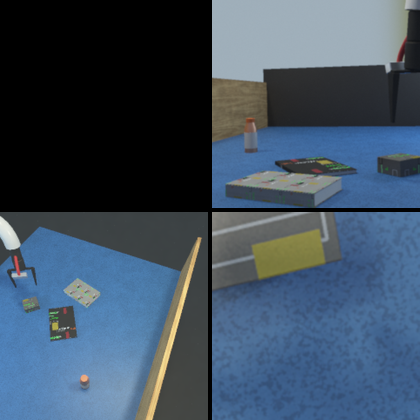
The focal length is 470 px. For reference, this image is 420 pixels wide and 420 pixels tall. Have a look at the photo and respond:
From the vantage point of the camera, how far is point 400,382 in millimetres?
264

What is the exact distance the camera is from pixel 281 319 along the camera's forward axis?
24.4 centimetres

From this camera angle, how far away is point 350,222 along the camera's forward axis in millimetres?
242

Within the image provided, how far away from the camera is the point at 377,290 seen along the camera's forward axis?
252 mm
